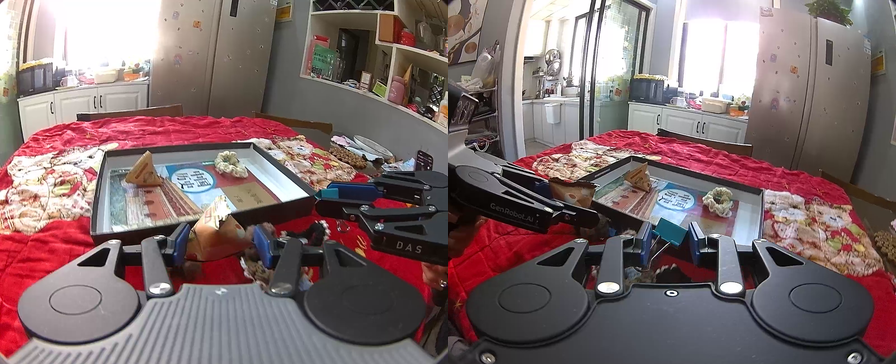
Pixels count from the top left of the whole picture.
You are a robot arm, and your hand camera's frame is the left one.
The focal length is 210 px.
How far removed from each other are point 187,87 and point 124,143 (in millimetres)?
1084

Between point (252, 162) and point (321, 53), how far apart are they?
1.178 meters

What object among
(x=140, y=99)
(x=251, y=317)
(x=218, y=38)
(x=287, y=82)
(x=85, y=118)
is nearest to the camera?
(x=251, y=317)

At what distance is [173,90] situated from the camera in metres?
1.377

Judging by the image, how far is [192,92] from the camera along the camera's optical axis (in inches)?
56.35

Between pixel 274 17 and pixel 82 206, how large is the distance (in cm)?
181.9

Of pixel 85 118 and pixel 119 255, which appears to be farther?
pixel 85 118

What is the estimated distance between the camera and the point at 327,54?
1.070 m

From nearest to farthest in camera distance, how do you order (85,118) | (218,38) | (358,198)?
(358,198) < (85,118) < (218,38)

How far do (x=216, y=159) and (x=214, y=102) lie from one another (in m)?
1.249

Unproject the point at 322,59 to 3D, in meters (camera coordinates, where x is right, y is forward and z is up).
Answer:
(0.666, 1.104, 0.789)

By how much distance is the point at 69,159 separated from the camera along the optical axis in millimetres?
376

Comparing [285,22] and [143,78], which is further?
[143,78]

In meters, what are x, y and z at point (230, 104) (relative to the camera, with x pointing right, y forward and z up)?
(0.064, 1.567, 0.582)

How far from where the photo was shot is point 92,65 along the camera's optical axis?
63.71 inches

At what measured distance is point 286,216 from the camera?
290 millimetres

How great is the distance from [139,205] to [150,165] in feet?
0.215

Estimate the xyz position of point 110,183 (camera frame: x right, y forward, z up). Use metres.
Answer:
(-0.185, 0.312, -0.008)

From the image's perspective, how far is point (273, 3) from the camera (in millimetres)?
1212

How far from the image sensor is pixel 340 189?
18.5 cm

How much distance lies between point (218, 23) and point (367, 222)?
1.585m

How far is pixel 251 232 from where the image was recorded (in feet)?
0.451

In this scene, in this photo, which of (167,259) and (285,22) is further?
(285,22)
